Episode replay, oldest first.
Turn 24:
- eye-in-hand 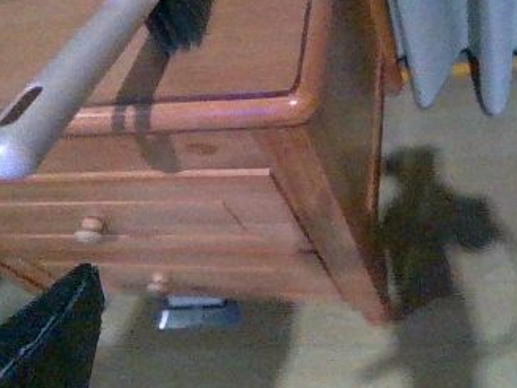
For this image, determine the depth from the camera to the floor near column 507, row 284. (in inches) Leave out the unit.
29.3
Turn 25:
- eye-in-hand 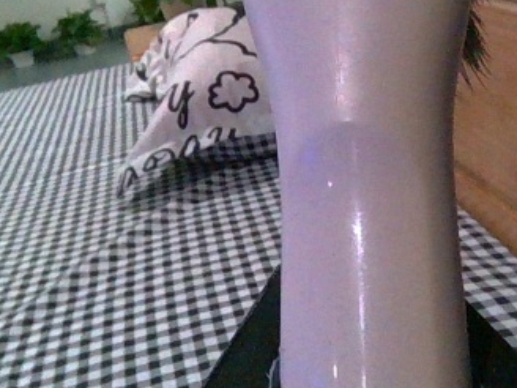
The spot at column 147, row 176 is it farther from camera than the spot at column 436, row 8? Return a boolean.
True
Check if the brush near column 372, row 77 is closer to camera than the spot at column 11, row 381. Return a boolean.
True
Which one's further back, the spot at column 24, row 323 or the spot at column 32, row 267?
spot at column 32, row 267
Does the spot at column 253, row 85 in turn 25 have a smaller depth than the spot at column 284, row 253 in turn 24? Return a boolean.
False
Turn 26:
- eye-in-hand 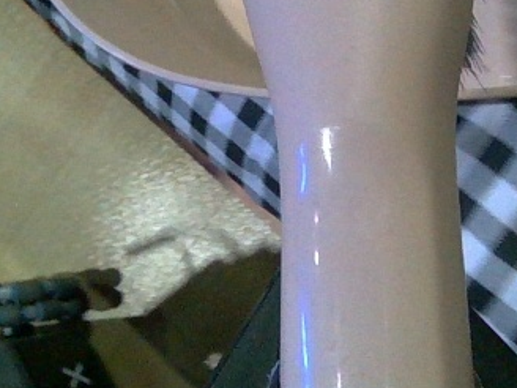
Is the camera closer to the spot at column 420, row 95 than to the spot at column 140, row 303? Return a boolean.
True
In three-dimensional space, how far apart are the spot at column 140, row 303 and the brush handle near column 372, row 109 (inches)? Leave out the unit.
33.7
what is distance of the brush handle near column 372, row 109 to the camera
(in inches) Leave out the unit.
3.0
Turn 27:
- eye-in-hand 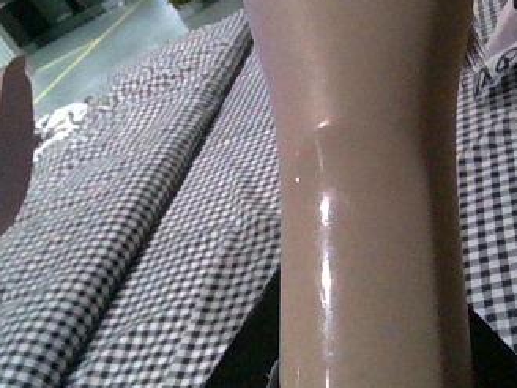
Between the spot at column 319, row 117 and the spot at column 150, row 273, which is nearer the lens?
spot at column 319, row 117
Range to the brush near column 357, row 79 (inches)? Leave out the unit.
3.0
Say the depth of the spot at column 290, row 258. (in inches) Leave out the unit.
3.0
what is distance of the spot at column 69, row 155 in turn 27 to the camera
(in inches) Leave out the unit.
60.5
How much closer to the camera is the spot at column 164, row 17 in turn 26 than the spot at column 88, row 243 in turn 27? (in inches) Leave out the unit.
34.8
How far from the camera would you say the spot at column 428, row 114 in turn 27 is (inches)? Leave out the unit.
3.0
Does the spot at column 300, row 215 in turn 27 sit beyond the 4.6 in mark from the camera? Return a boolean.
False
